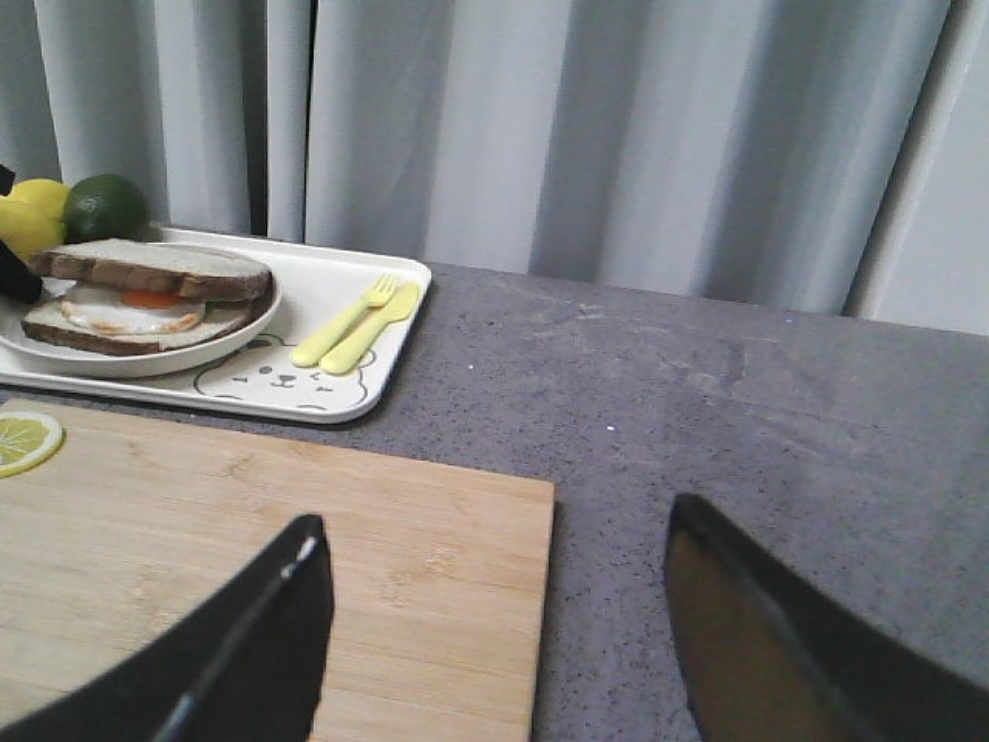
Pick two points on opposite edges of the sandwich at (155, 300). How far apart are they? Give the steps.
Real span ≈ 13.7 cm
Edges: (64, 293), (263, 309)
Span in pixels = √((263 − 64)² + (309 − 293)²) = 200 px
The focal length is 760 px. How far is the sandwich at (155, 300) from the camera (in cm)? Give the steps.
Depth = focal length × real span / span in pixels = 760 × 13.7 / 200 = 52.1 cm
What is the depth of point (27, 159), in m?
0.789
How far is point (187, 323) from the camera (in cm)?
53.3
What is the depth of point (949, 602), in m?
0.398
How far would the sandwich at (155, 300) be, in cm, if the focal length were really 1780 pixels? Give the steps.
Depth = focal length × real span / span in pixels = 1780 × 13.7 / 200 = 121.9 cm
